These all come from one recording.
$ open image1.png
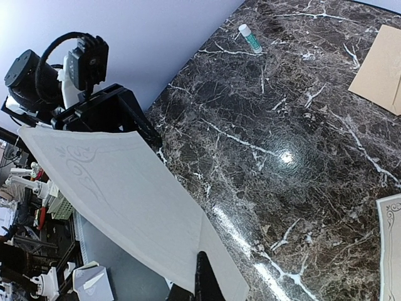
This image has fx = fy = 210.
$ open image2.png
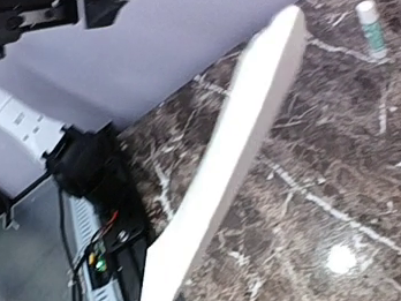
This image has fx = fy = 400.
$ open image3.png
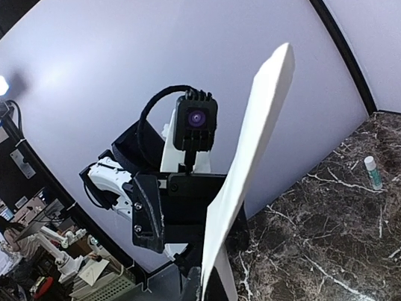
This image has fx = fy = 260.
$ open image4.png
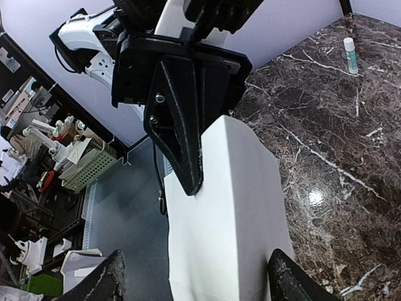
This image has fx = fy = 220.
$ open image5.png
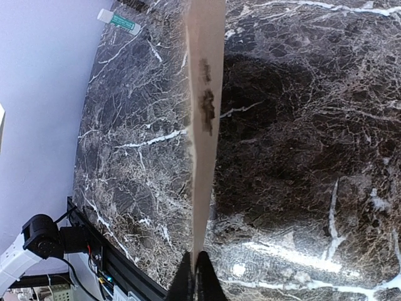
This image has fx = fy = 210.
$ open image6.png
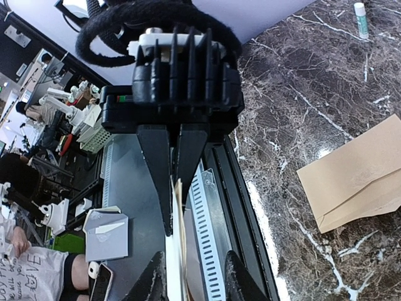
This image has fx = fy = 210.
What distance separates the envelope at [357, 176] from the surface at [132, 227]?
52.5 centimeters
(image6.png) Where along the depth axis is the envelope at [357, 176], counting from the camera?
27.1 centimeters
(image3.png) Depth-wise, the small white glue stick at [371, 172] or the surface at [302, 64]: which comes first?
the small white glue stick at [371, 172]
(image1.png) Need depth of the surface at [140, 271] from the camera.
47.8 centimeters
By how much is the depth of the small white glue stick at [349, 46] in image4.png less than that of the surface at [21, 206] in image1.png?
205.4 centimeters
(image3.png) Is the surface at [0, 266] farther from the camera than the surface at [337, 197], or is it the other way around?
the surface at [0, 266]
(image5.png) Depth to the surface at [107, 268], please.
36.3 centimeters
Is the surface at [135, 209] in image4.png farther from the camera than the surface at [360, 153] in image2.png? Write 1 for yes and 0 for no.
1
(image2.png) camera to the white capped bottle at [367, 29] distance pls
51.2 centimeters
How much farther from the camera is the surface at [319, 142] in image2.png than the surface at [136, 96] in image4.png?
35.4 centimeters
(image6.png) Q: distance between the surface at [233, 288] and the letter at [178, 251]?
6.1 centimeters
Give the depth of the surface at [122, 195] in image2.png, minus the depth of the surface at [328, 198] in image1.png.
31.5 centimeters
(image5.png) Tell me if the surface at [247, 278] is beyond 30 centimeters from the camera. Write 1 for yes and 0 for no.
0
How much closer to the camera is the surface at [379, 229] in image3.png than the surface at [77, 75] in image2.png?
27.1 centimeters
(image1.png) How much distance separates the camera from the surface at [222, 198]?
42.3 centimeters
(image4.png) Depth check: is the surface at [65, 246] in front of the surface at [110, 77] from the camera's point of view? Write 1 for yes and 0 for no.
0
